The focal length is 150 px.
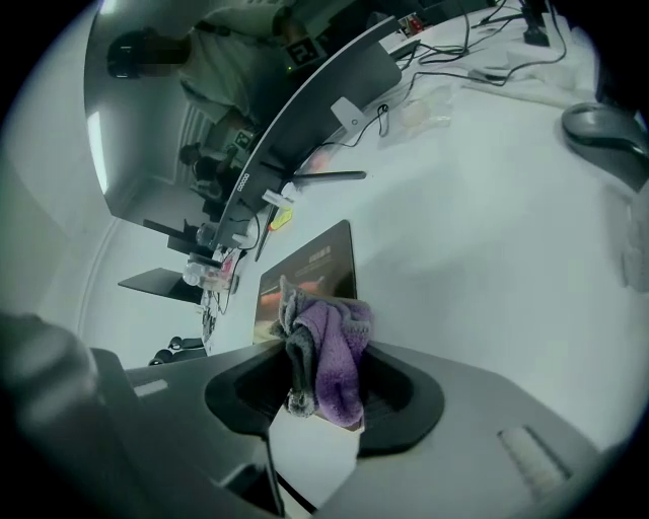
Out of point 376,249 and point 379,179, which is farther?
point 379,179

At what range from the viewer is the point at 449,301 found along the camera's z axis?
7.6cm

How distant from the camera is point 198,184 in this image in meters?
0.221

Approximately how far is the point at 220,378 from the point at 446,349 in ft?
0.379

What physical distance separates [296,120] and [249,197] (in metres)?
0.203

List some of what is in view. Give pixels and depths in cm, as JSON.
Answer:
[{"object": "purple cloth", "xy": [339, 344], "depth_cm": 8.5}]

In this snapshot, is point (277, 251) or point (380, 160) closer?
point (380, 160)

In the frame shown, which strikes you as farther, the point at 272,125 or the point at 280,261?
the point at 280,261

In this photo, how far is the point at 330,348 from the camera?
0.273 ft

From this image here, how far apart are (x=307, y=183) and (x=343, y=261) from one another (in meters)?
0.216

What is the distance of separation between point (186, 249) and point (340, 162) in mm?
1212

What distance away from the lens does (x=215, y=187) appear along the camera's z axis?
23.6 cm

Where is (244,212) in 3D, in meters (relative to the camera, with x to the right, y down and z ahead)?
(-0.214, -0.134, 0.373)

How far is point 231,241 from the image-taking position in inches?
23.55

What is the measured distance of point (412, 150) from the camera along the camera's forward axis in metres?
0.124

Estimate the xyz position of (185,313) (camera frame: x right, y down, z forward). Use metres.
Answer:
(-2.016, 0.743, 1.699)

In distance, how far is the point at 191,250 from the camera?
893 mm

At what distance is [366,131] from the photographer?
7.63 inches
